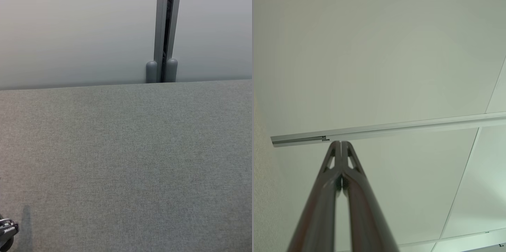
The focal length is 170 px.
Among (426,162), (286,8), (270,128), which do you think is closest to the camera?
(286,8)

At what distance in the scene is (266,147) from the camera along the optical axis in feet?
1.172

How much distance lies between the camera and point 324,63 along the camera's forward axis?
0.605 m

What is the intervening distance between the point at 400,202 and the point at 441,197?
0.876 feet

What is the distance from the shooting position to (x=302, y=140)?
2.441 feet

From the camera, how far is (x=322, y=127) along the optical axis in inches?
28.76

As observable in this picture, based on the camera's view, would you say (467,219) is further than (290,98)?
Yes

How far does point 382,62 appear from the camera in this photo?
66.3 cm

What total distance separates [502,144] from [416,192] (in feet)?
1.704

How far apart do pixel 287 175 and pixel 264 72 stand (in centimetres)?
52.1

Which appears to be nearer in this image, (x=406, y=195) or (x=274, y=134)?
(x=274, y=134)

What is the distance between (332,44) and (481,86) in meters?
0.643

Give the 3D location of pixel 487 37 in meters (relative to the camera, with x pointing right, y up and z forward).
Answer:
(0.393, 0.326, 0.718)

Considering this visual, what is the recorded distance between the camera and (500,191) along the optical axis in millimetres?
1248

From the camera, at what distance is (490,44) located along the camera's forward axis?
73.5cm

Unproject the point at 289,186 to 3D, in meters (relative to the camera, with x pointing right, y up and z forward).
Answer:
(-0.479, -0.328, 0.834)

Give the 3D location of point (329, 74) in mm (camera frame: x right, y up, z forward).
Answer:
(-188, 195, 628)

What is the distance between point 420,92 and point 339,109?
34.4 cm

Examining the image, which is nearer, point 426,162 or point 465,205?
point 426,162

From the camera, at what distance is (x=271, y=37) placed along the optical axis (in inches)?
20.17

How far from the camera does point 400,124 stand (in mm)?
816

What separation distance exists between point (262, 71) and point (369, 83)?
1.313 ft

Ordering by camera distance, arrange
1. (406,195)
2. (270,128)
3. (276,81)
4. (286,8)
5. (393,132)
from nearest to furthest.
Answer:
(286,8) → (276,81) → (270,128) → (393,132) → (406,195)
